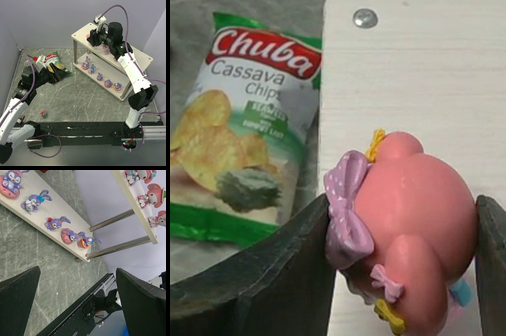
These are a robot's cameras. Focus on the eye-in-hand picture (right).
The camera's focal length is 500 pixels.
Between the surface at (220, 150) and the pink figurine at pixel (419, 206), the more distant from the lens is the surface at (220, 150).
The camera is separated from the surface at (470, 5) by 9.5 in.
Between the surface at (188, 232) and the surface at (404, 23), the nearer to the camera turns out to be the surface at (404, 23).
